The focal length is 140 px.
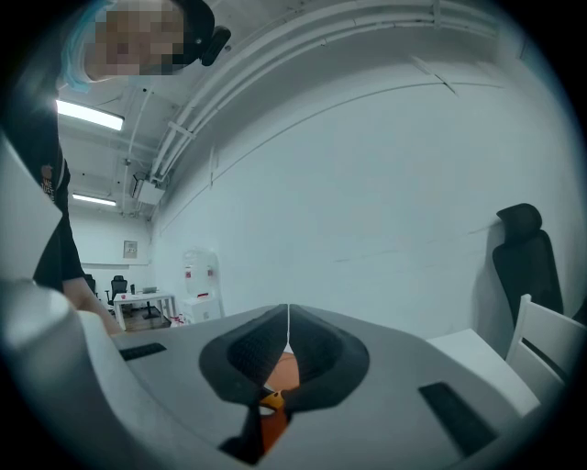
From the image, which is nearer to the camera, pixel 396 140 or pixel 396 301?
pixel 396 301

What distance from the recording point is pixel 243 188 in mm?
1162

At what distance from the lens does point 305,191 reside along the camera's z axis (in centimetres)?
85.5

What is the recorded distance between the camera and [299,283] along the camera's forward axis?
0.804m

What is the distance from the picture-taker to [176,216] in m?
2.082

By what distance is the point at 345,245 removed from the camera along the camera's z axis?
27.67 inches

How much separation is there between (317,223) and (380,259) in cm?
38.4

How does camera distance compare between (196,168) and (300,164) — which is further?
(196,168)

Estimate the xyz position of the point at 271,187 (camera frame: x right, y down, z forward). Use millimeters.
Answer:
(-161, -339, 999)

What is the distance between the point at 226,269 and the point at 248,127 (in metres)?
1.548

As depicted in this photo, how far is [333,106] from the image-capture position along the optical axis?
82.1cm

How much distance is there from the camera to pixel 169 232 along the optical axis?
2268 mm

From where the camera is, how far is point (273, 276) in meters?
0.900

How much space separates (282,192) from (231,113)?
1.923 m

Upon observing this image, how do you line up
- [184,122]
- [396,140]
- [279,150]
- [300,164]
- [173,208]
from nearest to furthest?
[396,140], [300,164], [279,150], [184,122], [173,208]

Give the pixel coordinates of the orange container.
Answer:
(285, 372)

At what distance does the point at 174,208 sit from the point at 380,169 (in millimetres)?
3202

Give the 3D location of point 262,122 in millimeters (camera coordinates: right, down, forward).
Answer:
(-310, -1147, 1199)
